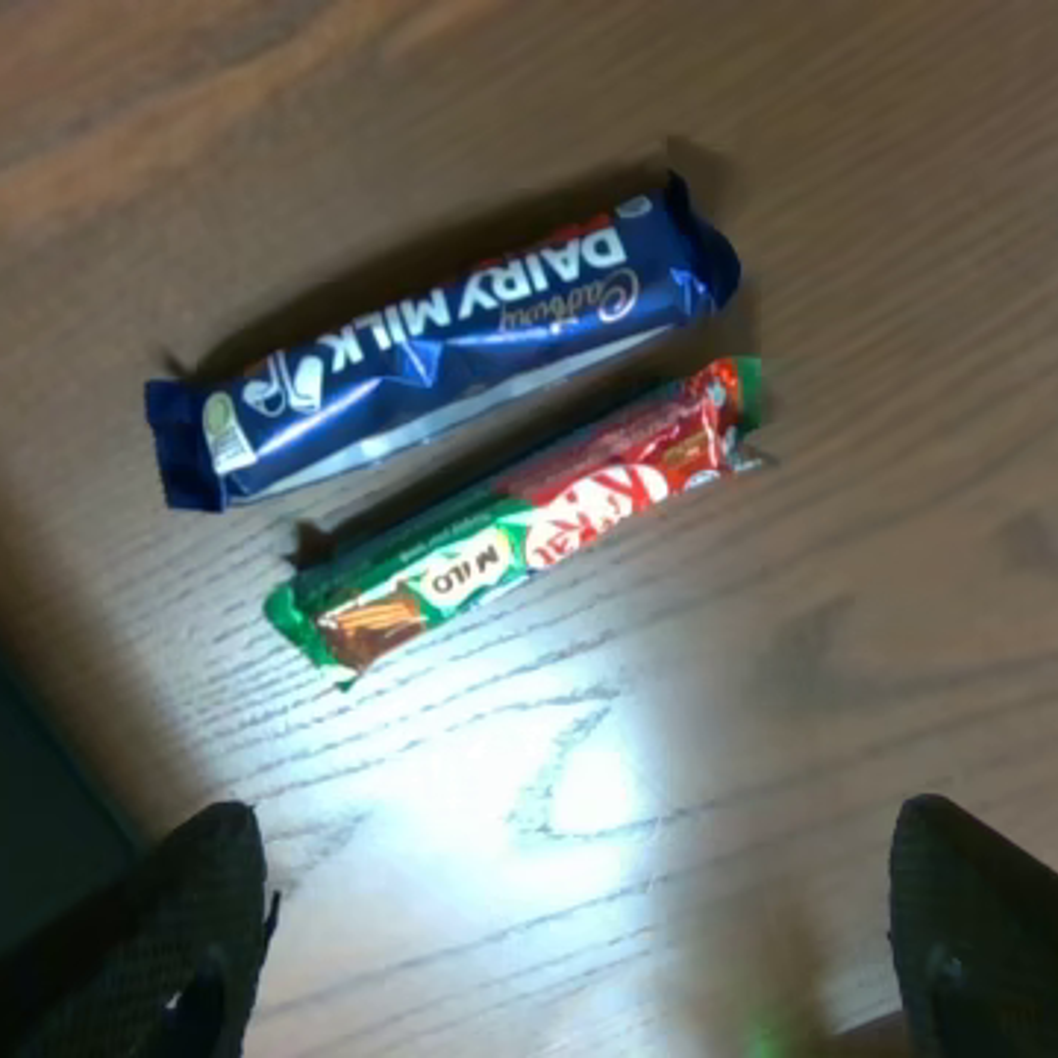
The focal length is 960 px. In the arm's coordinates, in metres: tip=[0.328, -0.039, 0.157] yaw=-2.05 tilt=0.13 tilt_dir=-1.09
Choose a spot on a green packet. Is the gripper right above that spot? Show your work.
Green packet: at (418, 574)
Spot straight below the gripper: (523, 465)
Gap right in the picture ≈ -0.027 m
Gap up in the picture ≈ -0.026 m
Picture right, in the arm's axes = (cos(yaw), sin(yaw)) = (cos(-2.05), sin(-2.05)) = (-0.461, -0.887)
Picture up, in the arm's axes = (-sin(yaw), cos(yaw)) = (0.887, -0.461)
Move = gap right · picture right + gap up · picture up = -0.027 · (-0.461, -0.887) + (-0.026) · (0.887, -0.461) = (-0.011, 0.036) m
Target = tip + move = (0.328, -0.039) + (-0.011, 0.036) = (0.317, -0.003) m
Distance to move = √((-0.011)² + 0.036²) = 0.038 m
Lined up (within 0.02 m)? 0.038 ≥ 0.02, so no
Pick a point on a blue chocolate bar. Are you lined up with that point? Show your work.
Blue chocolate bar: at (354, 395)
Spot straight below the gripper: (523, 465)
Gap right in the picture ≈ -0.039 m
Gap up in the picture ≈ 0.020 m
Picture right, in the arm's axes = (cos(yaw), sin(yaw)) = (cos(-2.05), sin(-2.05)) = (-0.461, -0.887)
Picture up, in the arm's axes = (-sin(yaw), cos(yaw)) = (0.887, -0.461)
Move = gap right · picture right + gap up · picture up = -0.039 · (-0.461, -0.887) + 0.020 · (0.887, -0.461) = (0.036, 0.025) m
Target = tip + move = (0.328, -0.039) + (0.036, 0.025) = (0.364, -0.014) m
Distance to move = √(0.036² + 0.025²) = 0.044 m
Lined up (within 0.02 m)? 0.044 ≥ 0.02, so no
